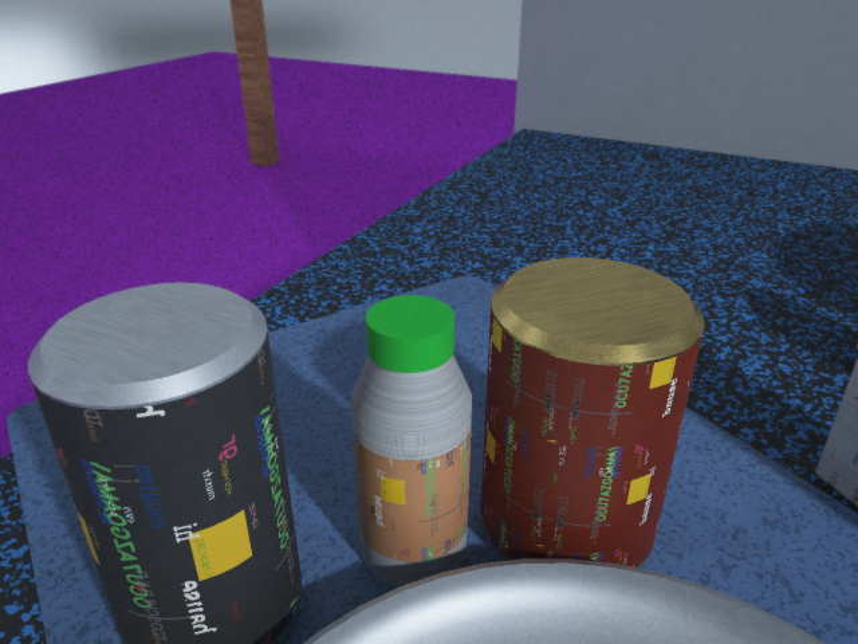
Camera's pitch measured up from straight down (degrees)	60°
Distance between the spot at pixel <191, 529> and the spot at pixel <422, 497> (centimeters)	8.0 centimetres
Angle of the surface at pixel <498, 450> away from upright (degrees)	0°
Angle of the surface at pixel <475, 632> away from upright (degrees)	63°
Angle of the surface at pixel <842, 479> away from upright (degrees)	0°
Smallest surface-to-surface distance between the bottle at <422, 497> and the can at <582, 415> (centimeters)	0.8 centimetres
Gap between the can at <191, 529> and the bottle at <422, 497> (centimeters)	2.5 centimetres
